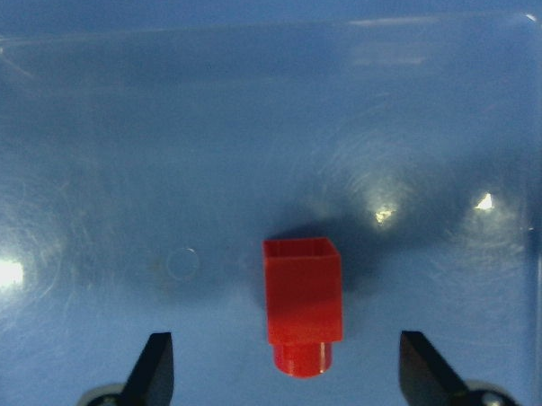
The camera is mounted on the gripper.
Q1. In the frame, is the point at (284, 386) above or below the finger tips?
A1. The point at (284, 386) appears below the finger tips in the frame.

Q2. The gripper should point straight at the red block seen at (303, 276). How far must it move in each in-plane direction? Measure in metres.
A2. That's 0.007 metres to the right and 0.022 metres up.

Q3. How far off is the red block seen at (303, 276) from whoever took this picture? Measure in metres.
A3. Estimated at 0.171 metres.

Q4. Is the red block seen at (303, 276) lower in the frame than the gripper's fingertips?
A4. No.

